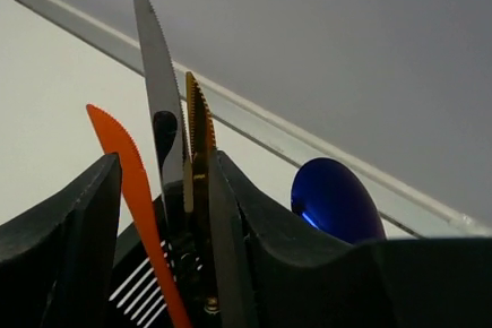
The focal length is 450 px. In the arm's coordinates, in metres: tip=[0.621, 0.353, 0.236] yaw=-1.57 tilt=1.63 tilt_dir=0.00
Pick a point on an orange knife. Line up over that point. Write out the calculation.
Orange knife: pixel (138, 203)
Going straight down, the gripper lands at: (191, 256)
Error right in the image ≈ -0.019 m
Error up in the image ≈ 0.013 m
Image right, in the arm's axes = (cos(yaw), sin(yaw)) = (cos(-1.57), sin(-1.57)) = (0.001, -1.000)
Image up, in the arm's axes = (-sin(yaw), cos(yaw)) = (1.000, 0.001)
Move = error right × image right + error up × image up = -0.019 × (0.001, -1.000) + 0.013 × (1.000, 0.001) = (0.013, 0.019) m
Target = tip + move = (0.621, 0.353) + (0.013, 0.019) = (0.634, 0.372) m
Distance to move = √(0.013² + 0.019²) = 0.023 m
Lined up already (within 0.02 m)? 0.023 ≥ 0.02, so no
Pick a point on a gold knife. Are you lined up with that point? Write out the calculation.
Gold knife: pixel (197, 118)
Going straight down, the gripper lands at: (191, 256)
Error right in the image ≈ 0.009 m
Error up in the image ≈ 0.041 m
Image right, in the arm's axes = (cos(yaw), sin(yaw)) = (cos(-1.57), sin(-1.57)) = (0.001, -1.000)
Image up, in the arm's axes = (-sin(yaw), cos(yaw)) = (1.000, 0.001)
Move = error right × image right + error up × image up = 0.009 × (0.001, -1.000) + 0.041 × (1.000, 0.001) = (0.041, -0.009) m
Target = tip + move = (0.621, 0.353) + (0.041, -0.009) = (0.662, 0.344) m
Distance to move = √(0.041² + (-0.009)²) = 0.042 m
Lined up (within 0.02 m)? 0.042 ≥ 0.02, so no
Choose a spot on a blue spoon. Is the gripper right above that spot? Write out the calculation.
Blue spoon: pixel (334, 200)
Going straight down, the gripper lands at: (191, 256)
Error right in the image ≈ 0.057 m
Error up in the image ≈ -0.005 m (measured in the arm's xy plane; from this camera angle, the point appears above the landing spot)
Image right, in the arm's axes = (cos(yaw), sin(yaw)) = (cos(-1.57), sin(-1.57)) = (0.001, -1.000)
Image up, in the arm's axes = (-sin(yaw), cos(yaw)) = (1.000, 0.001)
Move = error right × image right + error up × image up = 0.057 × (0.001, -1.000) + (-0.005) × (1.000, 0.001) = (-0.005, -0.057) m
Target = tip + move = (0.621, 0.353) + (-0.005, -0.057) = (0.616, 0.296) m
Distance to move = √((-0.005)² + (-0.057)²) = 0.057 m
Lined up (within 0.02 m)? 0.057 ≥ 0.02, so no
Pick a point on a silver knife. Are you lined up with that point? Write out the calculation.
Silver knife: pixel (155, 67)
Going straight down, the gripper lands at: (191, 256)
Error right in the image ≈ -0.006 m
Error up in the image ≈ 0.053 m
Image right, in the arm's axes = (cos(yaw), sin(yaw)) = (cos(-1.57), sin(-1.57)) = (0.001, -1.000)
Image up, in the arm's axes = (-sin(yaw), cos(yaw)) = (1.000, 0.001)
Move = error right × image right + error up × image up = -0.006 × (0.001, -1.000) + 0.053 × (1.000, 0.001) = (0.053, 0.006) m
Target = tip + move = (0.621, 0.353) + (0.053, 0.006) = (0.674, 0.359) m
Distance to move = √(0.053² + 0.006²) = 0.053 m
Lined up (within 0.02 m)? 0.053 ≥ 0.02, so no
